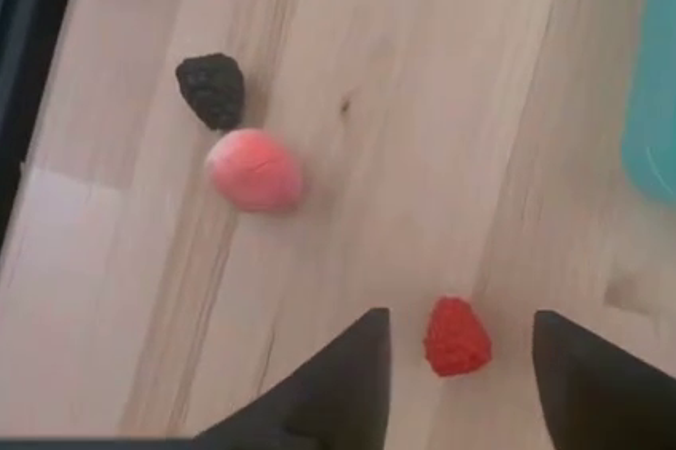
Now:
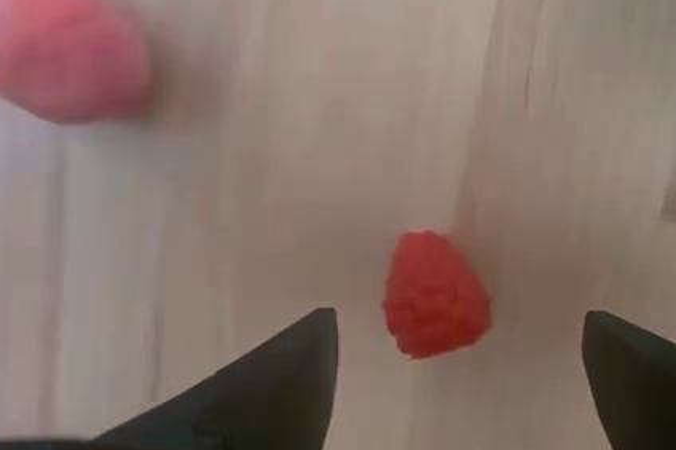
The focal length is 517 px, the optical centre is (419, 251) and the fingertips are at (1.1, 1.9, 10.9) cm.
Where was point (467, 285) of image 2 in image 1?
[478, 332]
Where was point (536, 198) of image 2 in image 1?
[525, 282]
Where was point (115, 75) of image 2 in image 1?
[287, 190]
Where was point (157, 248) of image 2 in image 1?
[281, 291]
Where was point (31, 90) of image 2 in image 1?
[240, 193]
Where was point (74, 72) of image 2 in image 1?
[267, 186]
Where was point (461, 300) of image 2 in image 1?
[474, 341]
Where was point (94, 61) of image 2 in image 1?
[279, 181]
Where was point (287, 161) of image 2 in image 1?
[371, 246]
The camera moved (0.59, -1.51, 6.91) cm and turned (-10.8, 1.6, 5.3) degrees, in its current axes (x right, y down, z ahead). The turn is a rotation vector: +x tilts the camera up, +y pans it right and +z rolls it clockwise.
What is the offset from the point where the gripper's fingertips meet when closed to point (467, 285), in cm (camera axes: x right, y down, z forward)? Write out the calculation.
Match in image 1: (478, 332)
Lens distortion: small
Without the rotation = (478, 332) rotated by (10.8, -1.6, -5.3) degrees = (465, 229)
Parallax in y = 229 - 285 = -56 px
Pixels from centre = 229 - 251 = -22 px
Depth = (focal length × move down - pixels from centre × move ahead) / parallax = (517 × (-1.51) - (-22) × 6.91) / (-56) = (-780.67 - (-152.02)) / (-56) = -628.65 / (-56) = 11.2 cm
Right of the camera = (x - centre x) × depth / focal length = (467 - 419) × 11.2 / 517 = 1.0 cm
Down from the camera = (y - centre y) × depth / focal length = (285 - 251) × 11.2 / 517 = 0.7 cm
From the fingertips = (right, down, depth) - fingertips = (1.0, 0.7, 11.2) - (1.1, 1.9, 10.9) = (-0.1, -1.2, 0.3) cm
Would closing now pinch that exact spot? maybe
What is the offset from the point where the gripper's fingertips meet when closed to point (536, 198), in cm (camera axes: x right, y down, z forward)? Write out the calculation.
Match in image 1: (525, 282)
Lens distortion: small
Without the rotation = (525, 282) rotated by (10.8, -1.6, -5.3) degrees = (509, 175)
Parallax in x = 509 - 536 = -27 px
Pixels from centre = 509 - 419 = 90 px
Depth = (focal length × move right - pixels from centre × move ahead) / parallax = (517 × 0.59 - 90 × 6.91) / (-27) = (305.03 - 621.9) / (-27) = -316.87 / (-27) = 11.7 cm
Right of the camera = (x - centre x) × depth / focal length = (536 - 419) × 11.7 / 517 = 2.6 cm
Down from the camera = (y - centre y) × depth / focal length = (198 - 251) × 11.7 / 517 = -1.2 cm
From the fingertips = (right, down, depth) - fingertips = (2.6, -1.2, 11.7) - (1.1, 1.9, 10.9) = (1.5, -3.1, 0.8) cm
Would closing now pinch that exact spot? no
